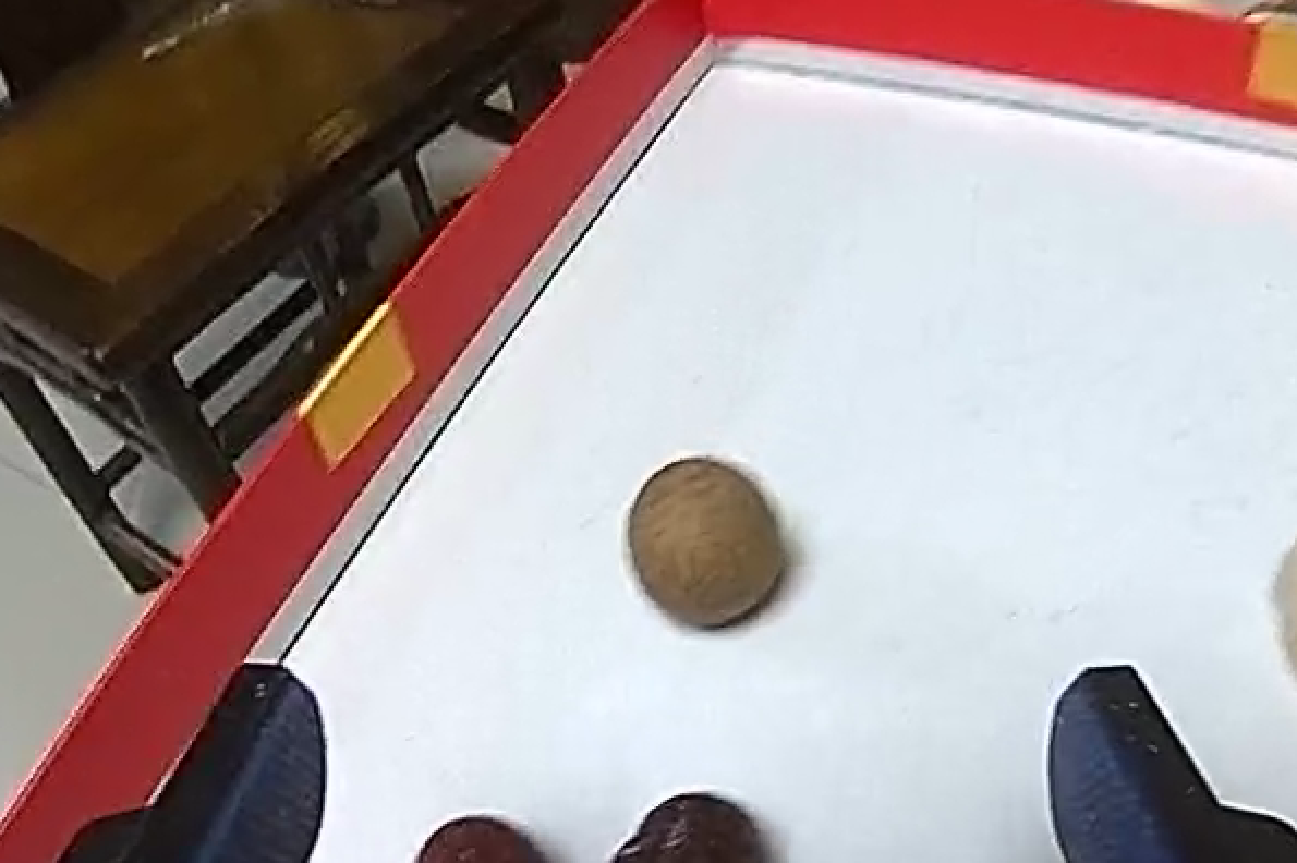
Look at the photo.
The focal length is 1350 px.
Input: Is the brown round fruit at 705,543 more than 1 cm in width? Return JSON.
Output: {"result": true}
Input: How do the red tray at 465,256 and the brown round fruit at 705,543 compare, which is closer to the camera? Return JSON.
Output: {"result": "brown round fruit"}
